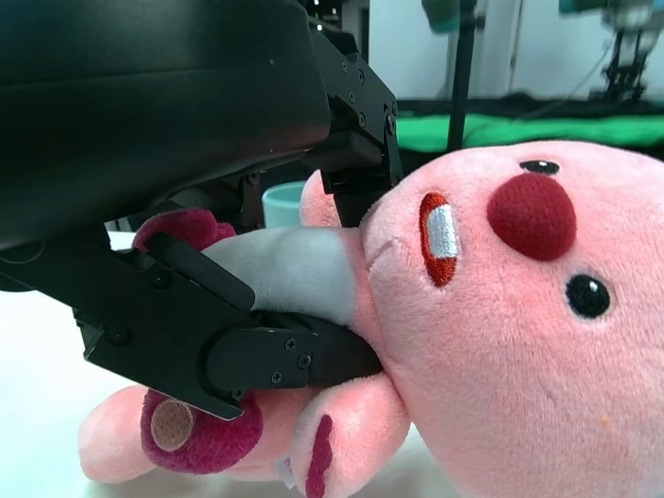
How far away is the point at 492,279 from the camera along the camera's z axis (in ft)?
0.319

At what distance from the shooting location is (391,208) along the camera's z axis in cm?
11.2

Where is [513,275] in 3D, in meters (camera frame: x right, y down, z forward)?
(0.041, 0.006, 0.095)

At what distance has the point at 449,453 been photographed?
11.0cm

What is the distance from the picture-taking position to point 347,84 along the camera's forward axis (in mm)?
119

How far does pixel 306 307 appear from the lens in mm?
111

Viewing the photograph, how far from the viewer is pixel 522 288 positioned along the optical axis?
0.308ft

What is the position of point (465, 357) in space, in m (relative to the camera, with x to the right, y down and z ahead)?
(0.031, 0.026, 0.098)

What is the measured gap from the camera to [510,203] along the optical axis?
9.8 centimetres

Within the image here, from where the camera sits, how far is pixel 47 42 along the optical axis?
5.5 cm

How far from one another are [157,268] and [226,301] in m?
0.018

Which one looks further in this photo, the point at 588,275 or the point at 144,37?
the point at 588,275

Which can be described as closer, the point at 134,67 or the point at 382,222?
the point at 134,67

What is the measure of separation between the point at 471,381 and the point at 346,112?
0.081 metres

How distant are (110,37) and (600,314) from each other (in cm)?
10.5

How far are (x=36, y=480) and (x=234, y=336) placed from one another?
187 mm

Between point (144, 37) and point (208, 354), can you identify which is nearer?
point (144, 37)

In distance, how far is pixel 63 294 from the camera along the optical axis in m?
0.074

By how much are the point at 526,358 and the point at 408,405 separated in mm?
37

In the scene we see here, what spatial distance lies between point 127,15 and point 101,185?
0.026 metres

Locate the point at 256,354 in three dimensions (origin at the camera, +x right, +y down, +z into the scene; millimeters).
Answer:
(-19, 25, 98)
